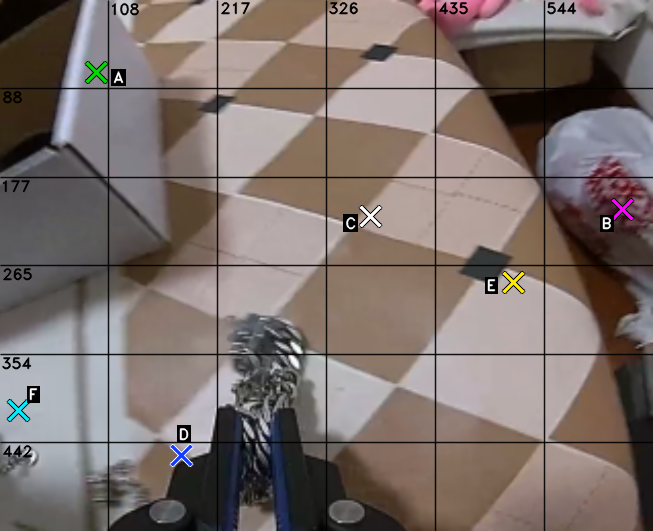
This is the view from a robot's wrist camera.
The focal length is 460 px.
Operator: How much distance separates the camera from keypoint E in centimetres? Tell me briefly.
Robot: 14.6 cm.
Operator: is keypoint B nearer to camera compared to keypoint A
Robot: No
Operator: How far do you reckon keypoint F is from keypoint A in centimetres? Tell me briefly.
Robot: About 14.6 cm.
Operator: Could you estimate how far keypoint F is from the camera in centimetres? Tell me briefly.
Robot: Maybe 15.9 cm.
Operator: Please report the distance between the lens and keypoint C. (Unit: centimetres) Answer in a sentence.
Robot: The camera is 16.7 cm from keypoint C.
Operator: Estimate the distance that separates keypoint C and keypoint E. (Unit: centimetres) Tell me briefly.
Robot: About 5.6 cm.
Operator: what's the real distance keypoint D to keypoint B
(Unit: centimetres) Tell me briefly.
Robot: 50.8 cm or so.
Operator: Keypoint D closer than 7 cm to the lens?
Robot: No
